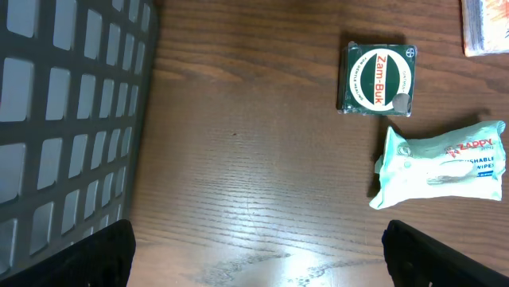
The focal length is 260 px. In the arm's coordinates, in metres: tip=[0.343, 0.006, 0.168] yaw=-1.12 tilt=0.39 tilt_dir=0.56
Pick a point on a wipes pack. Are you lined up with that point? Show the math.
Wipes pack: pixel (449, 164)
Where the gripper would land: (262, 164)
Gap right in the picture: about 0.165 m
Gap up in the picture: about 0.007 m
Picture right, in the arm's axes = (cos(yaw), sin(yaw)) = (cos(-1.12), sin(-1.12)) = (0.436, -0.900)
Picture up, in the arm's axes = (-sin(yaw), cos(yaw)) = (0.900, 0.436)
Move = gap right * picture right + gap up * picture up = 0.165 * (0.436, -0.900) + 0.007 * (0.900, 0.436) = (0.078, -0.145) m
Goal = tip + move = (0.343, 0.006) + (0.078, -0.145) = (0.421, -0.139) m
Length of the move = sqrt(0.078^2 + (-0.145)^2) = 0.165 m
Lined up (within 0.02 m)? 0.165 >= 0.02, so no
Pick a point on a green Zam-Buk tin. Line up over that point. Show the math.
Green Zam-Buk tin: pixel (377, 71)
Where the gripper would land: (262, 164)
Gap right in the picture: about 0.103 m
Gap up in the picture: about 0.089 m
Picture right, in the arm's axes = (cos(yaw), sin(yaw)) = (cos(-1.12), sin(-1.12)) = (0.436, -0.900)
Picture up, in the arm's axes = (-sin(yaw), cos(yaw)) = (0.900, 0.436)
Move = gap right * picture right + gap up * picture up = 0.103 * (0.436, -0.900) + 0.089 * (0.900, 0.436) = (0.125, -0.054) m
Goal = tip + move = (0.343, 0.006) + (0.125, -0.054) = (0.468, -0.048) m
Length of the move = sqrt(0.125^2 + (-0.054)^2) = 0.136 m
Lined up before the move (within 0.02 m)? 0.136 >= 0.02, so no
